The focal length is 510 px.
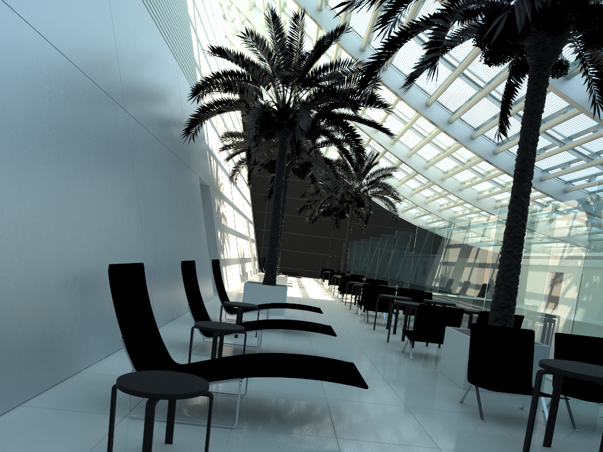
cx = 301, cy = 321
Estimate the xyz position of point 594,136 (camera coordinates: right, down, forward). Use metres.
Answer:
(7.62, -4.82, 13.35)

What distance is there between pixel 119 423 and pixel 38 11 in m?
4.14

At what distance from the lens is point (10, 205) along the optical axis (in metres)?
4.10

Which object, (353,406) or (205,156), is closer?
(353,406)

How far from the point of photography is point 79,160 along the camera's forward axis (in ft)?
18.5

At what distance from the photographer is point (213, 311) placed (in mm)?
11140

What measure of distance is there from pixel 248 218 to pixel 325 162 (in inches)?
568

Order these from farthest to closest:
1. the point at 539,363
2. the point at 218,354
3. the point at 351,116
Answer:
the point at 351,116 > the point at 218,354 > the point at 539,363

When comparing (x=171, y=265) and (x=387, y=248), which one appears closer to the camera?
(x=171, y=265)

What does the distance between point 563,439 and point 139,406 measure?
3782 mm

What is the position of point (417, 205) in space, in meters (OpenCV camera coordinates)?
(6.79, -6.79, 29.95)

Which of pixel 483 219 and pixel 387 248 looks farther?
pixel 387 248

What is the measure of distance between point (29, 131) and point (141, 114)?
168 inches

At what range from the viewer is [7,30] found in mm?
4356

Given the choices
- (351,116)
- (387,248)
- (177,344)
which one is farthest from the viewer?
(387,248)

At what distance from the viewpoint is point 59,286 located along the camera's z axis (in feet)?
15.8

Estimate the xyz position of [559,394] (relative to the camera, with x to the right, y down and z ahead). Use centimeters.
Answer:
(218, 62, 435)

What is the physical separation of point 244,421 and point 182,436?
622mm

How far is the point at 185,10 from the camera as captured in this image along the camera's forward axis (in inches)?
572

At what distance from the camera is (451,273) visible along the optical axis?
1180cm

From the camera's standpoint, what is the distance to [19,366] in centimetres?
397

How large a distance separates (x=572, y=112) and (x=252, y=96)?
8.04 metres

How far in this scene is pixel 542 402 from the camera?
5.20 metres
